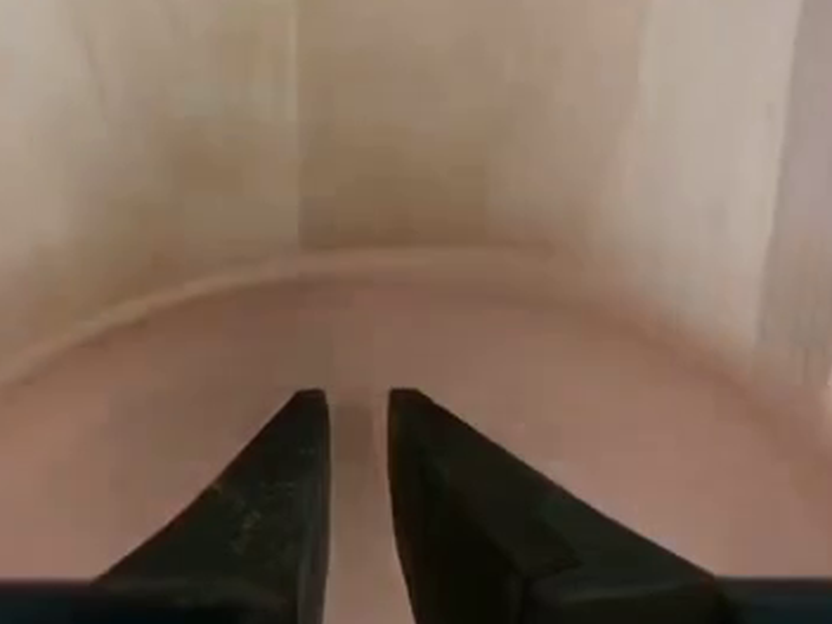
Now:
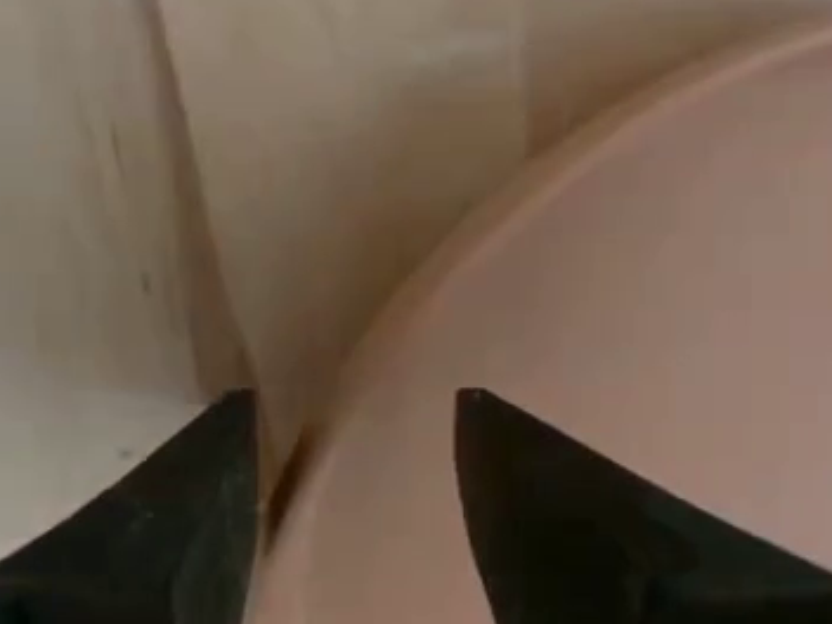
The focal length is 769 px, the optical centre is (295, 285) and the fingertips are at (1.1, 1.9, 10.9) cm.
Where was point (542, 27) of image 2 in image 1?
[321, 108]
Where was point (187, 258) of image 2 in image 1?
out of view
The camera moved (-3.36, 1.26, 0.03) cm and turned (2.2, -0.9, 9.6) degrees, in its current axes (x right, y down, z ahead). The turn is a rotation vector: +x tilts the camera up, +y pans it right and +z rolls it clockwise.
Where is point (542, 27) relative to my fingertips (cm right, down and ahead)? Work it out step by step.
Match in image 1: (321, 108)
Lens distortion: small
Corrected for the turn = (321, 108) rotated by (-2.2, 0.9, -9.6) degrees = (306, 136)
Disparity in x = 306 - 542 = -236 px
Pixels from centre = 306 - 295 = 11 px
Depth = (focal length * move right - pixels from centre * move ahead) / disparity = (769 * (-3.36) - 11 * 0.03) / (-236) = (-2583.84 - 0.33) / (-236) = -2584.17 / (-236) = 10.9 cm
Right of the camera = (x - centre x) * depth / focal length = (542 - 295) * 10.9 / 769 = 3.5 cm
Down from the camera = (y - centre y) * depth / focal length = (27 - 285) * 10.9 / 769 = -3.7 cm
Offset = (right, down, depth) - fingertips = (3.5, -3.7, 10.9) - (1.1, 1.9, 10.9) = (2.4, -5.6, 0.0) cm
Between the fingers? no
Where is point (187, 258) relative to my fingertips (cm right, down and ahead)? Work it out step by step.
Match in image 1: out of view, so can't triangulate
Depth ≈ 10.7 cm
Right of the camera = (x - centre x) * depth / focal length = (187 - 295) * 10.7 / 769 = -1.5 cm
Down from the camera = (y - centre y) * depth / focal length = (258 - 285) * 10.7 / 769 = -0.4 cm
Offset = (right, down, depth) - fingertips = (-1.5, -0.4, 10.7) - (1.1, 1.9, 10.9) = (-2.6, -2.3, -0.2) cm
Between the fingers? no
